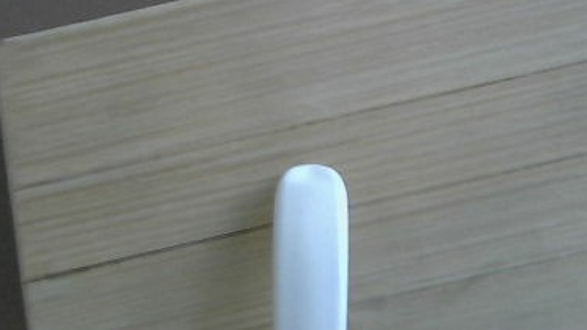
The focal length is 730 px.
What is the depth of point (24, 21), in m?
0.21
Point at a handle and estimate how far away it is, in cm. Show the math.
Pixel: (310, 311)
Opposite edges: (275, 308), (347, 308)
Span in pixels = 347 − 275 = 72 px
True span ≈ 1.6 cm
Distance = focal length × true span / span in pixels = 730 × 1.6 / 72 = 16.2 cm
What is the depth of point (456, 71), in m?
0.19
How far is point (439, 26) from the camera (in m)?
0.19
